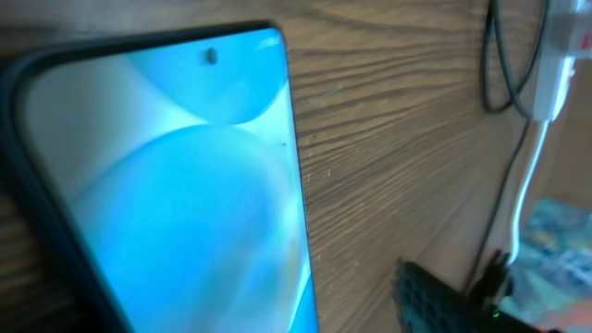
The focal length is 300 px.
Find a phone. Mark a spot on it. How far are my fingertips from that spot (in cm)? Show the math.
Where the fingertips would meet: at (293, 273), depth: about 9.5 cm
Phone: at (151, 167), depth: about 7.2 cm
Forward = object depth - fingertip depth = 7.2 - 9.5 = -2.3 cm
Right of the fingertips: about -3.4 cm
Down from the fingertips: about -3.4 cm
Distance = sqrt(forward^2 + right^2 + down^2) = sqrt((-2.3)^2 + (-3.4)^2 + (-3.4)^2) = 5.3 cm
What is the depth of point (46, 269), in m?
0.07
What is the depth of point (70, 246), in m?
0.06
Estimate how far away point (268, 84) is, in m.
0.09
